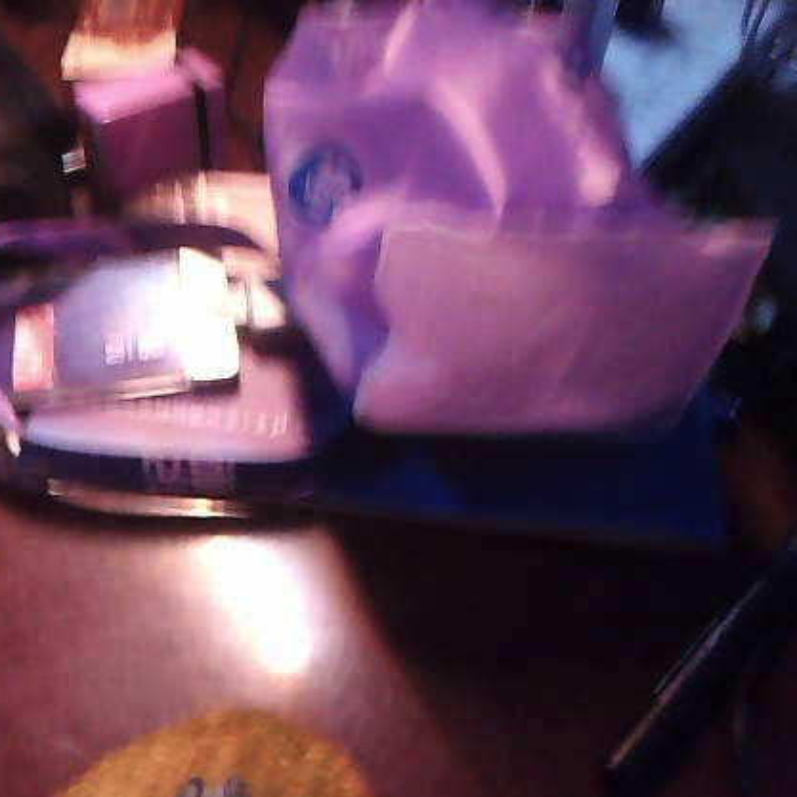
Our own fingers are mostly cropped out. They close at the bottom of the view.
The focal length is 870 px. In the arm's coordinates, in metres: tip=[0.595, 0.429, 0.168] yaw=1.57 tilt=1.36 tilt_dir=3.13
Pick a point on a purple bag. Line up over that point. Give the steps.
Purple bag: pixel (488, 278)
Spot straight below the gripper: below the picture
Offset right in the picture: about 0.050 m
Offset up in the picture: about 0.127 m
Picture right, in the arm's axes = (cos(yaw), sin(yaw)) = (cos(1.57), sin(1.57)) = (0.001, 1.000)
Picture up, in the arm's axes = (-sin(yaw), cos(yaw)) = (-1.000, 0.001)
Move = offset right * picture right + offset up * picture up = 0.050 * (0.001, 1.000) + 0.127 * (-1.000, 0.001) = (-0.127, 0.050) m
Goal = tip + move = (0.595, 0.429) + (-0.127, 0.050) = (0.468, 0.479) m
Distance to move = sqrt((-0.127)^2 + 0.050^2) = 0.136 m
Lined up already (within 0.02 m)? 0.136 >= 0.02, so no
